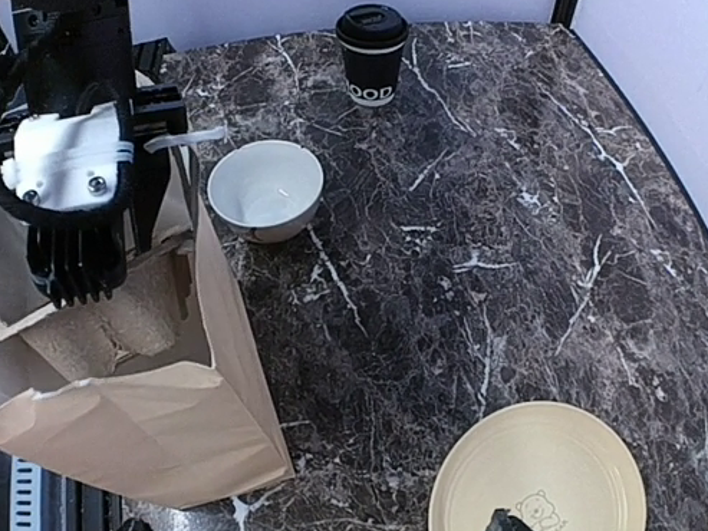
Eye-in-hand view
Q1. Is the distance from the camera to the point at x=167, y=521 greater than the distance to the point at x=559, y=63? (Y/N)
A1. N

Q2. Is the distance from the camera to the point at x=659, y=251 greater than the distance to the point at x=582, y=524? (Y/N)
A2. Y

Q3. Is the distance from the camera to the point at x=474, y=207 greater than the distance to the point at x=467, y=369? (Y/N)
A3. Y

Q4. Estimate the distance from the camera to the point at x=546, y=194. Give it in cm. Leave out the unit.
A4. 55.7

